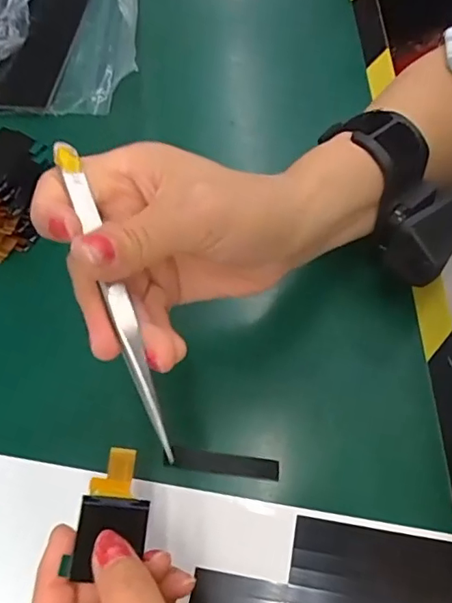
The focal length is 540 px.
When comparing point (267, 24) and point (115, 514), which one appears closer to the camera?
point (115, 514)

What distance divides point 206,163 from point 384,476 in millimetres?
215

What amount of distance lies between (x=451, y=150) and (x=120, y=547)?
0.894 feet

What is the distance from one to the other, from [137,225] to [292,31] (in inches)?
14.00

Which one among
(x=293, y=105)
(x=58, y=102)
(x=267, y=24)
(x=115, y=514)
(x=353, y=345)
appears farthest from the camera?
(x=293, y=105)

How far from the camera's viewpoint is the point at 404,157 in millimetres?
280

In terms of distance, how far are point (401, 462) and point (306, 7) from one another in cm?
36.3

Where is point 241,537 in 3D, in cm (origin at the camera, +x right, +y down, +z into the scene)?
(0.8, 11.7, 25.9)

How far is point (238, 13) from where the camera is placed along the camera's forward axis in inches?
19.18

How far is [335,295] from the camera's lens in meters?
0.321

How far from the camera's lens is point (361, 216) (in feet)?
0.923

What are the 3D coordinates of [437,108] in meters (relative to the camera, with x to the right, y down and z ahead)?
(0.120, -0.108, 0.306)

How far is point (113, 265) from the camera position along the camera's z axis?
194 mm

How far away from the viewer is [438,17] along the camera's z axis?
845 millimetres

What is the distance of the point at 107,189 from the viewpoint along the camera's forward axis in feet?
0.724

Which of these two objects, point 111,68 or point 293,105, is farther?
point 293,105

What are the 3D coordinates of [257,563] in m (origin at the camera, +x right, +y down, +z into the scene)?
(0.015, 0.127, 0.253)

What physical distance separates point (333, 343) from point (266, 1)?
1.011 ft

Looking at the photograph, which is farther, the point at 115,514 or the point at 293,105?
the point at 293,105

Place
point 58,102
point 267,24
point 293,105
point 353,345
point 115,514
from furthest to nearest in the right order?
point 293,105 > point 267,24 > point 58,102 > point 353,345 > point 115,514

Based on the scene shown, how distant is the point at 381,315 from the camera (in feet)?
1.034

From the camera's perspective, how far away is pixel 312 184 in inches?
9.72

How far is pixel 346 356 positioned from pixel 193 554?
145mm
